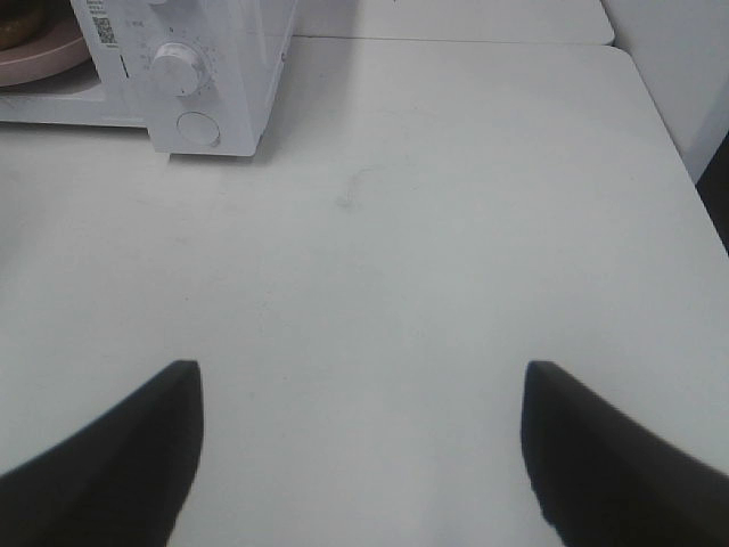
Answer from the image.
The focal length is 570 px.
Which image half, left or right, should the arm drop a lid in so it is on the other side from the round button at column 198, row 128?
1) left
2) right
2
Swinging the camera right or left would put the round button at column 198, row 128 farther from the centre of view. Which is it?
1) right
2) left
1
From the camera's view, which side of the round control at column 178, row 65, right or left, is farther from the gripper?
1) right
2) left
2
